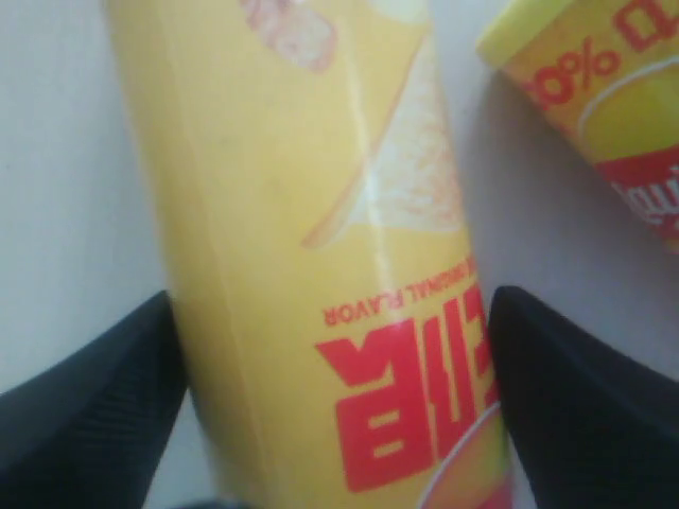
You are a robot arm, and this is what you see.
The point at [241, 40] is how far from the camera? 8.6cm
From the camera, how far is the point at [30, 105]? 15.3cm
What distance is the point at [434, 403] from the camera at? 9.0cm
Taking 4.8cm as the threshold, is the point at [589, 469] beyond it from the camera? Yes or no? Yes
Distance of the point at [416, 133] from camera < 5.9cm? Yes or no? No
